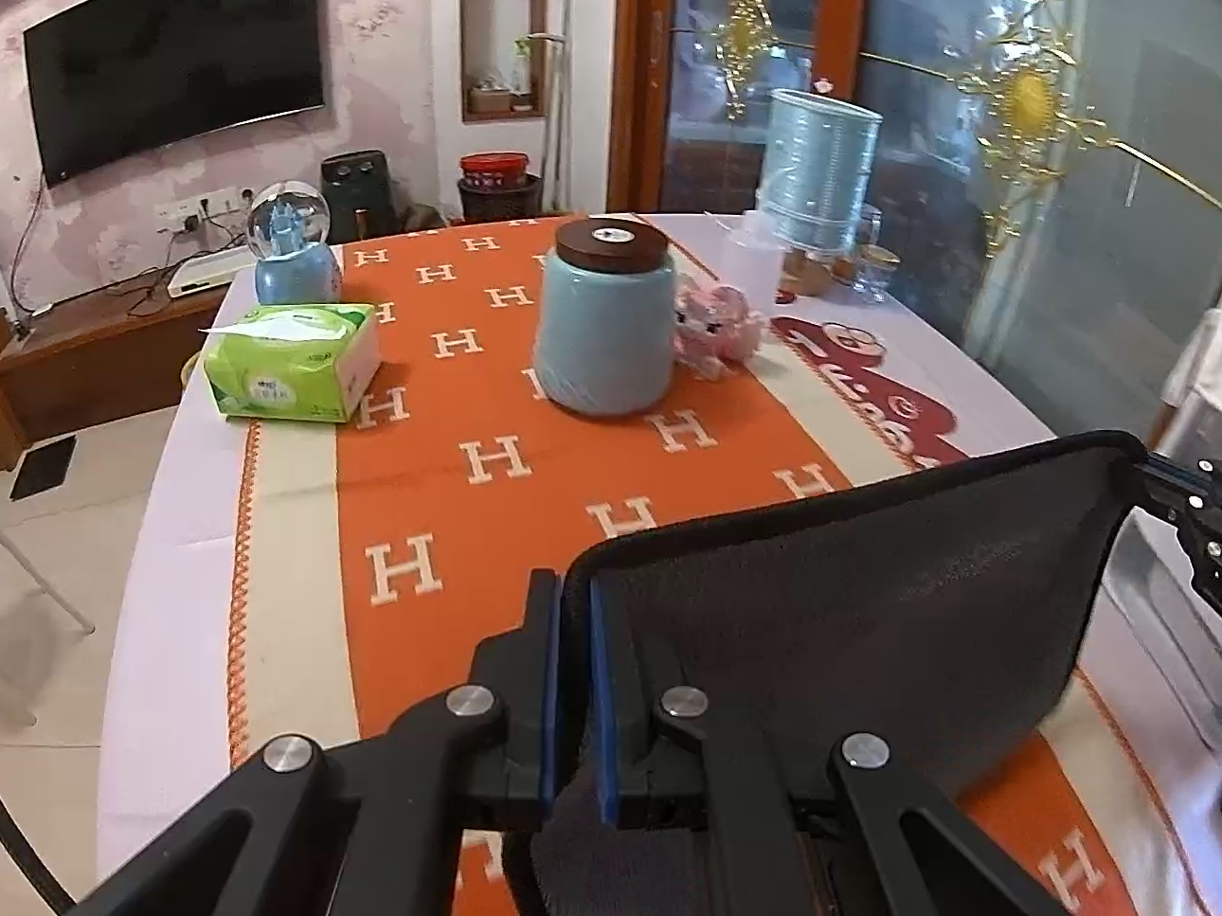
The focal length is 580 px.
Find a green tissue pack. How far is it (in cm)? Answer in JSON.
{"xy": [289, 361], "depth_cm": 43.2}
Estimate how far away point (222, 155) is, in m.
1.595
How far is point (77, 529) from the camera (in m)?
1.274
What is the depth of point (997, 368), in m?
0.661
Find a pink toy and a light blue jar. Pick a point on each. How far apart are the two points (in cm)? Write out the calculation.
Pink toy: pixel (715, 322), depth ≈ 50.2 cm
Light blue jar: pixel (604, 344), depth ≈ 43.2 cm
Difference in the image plane ≈ 11.0 cm
Depth difference = 50.2 - 43.2 = 7.0 cm
Straight-line distance = √(difference in the image plane² + depth difference²) = √(11.0² + 7.0²) = 13.0 cm
